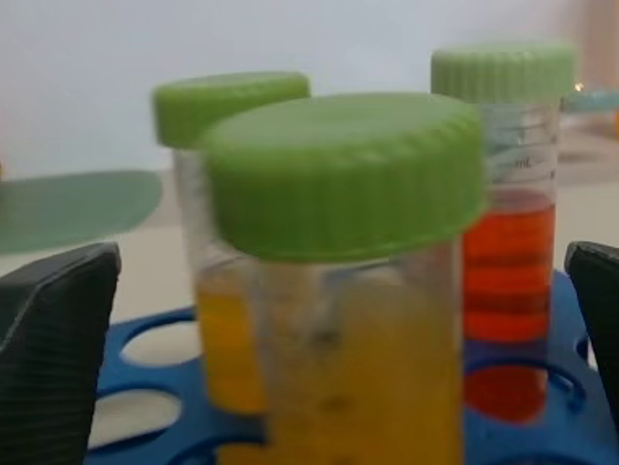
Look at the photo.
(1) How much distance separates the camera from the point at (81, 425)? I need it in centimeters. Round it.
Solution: about 8 cm
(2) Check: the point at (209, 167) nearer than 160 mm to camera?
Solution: yep
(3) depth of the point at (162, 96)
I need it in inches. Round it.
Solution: about 5 in
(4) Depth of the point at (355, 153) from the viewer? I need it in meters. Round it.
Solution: about 0.07 m
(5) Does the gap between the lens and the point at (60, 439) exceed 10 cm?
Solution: nope
